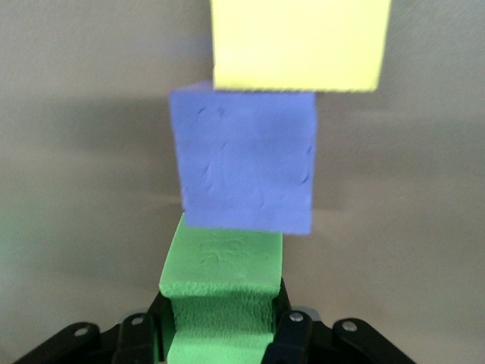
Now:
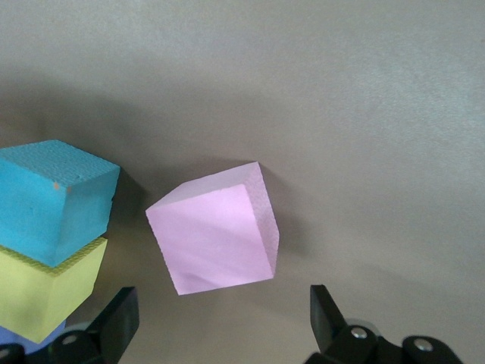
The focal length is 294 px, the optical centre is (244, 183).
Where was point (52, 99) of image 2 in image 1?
out of view
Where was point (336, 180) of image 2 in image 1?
out of view
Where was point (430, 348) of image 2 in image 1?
on the gripper
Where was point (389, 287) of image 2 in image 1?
out of view
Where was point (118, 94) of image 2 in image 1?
out of view
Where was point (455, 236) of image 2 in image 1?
out of view
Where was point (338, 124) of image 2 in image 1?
out of view
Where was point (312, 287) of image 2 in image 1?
on the gripper
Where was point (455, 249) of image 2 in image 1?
out of view
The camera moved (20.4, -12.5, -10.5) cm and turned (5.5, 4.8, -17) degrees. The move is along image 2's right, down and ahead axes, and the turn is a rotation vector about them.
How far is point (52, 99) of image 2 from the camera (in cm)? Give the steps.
Match in image 1: out of view, so can't triangulate
Depth ≈ 22.1 cm
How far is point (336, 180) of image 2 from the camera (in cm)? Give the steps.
Match in image 1: out of view, so can't triangulate
Depth ≈ 20.4 cm
